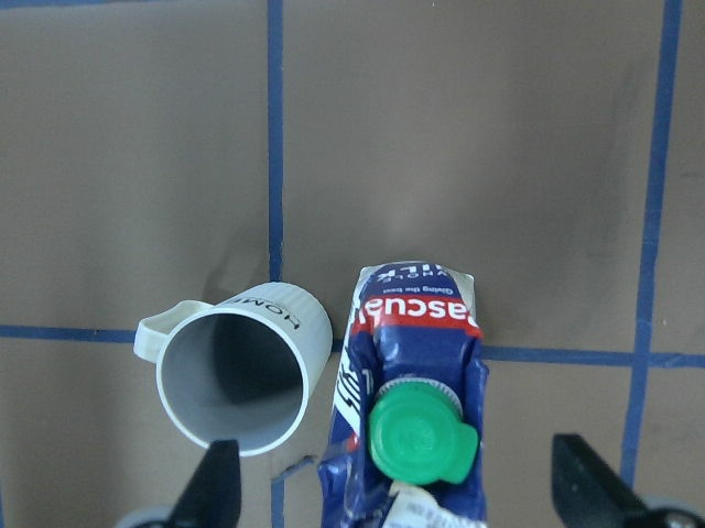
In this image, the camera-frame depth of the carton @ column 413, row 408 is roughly 16.5 centimeters.
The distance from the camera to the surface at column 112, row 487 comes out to 40.4 centimeters.
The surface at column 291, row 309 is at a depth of 30.3 centimeters.
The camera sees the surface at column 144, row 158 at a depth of 36.0 centimeters.
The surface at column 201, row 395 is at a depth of 30.6 centimeters.
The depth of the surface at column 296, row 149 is 34.5 centimeters.
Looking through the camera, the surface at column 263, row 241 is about 35.8 centimeters away.
